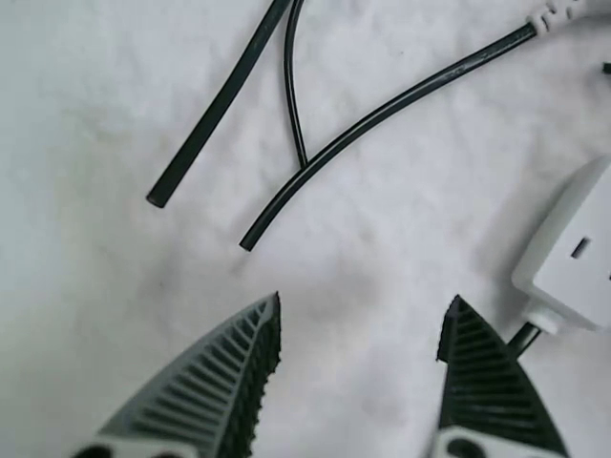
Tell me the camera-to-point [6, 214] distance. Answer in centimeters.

19 cm

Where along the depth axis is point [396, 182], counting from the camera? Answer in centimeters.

16 cm

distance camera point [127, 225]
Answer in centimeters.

18 cm

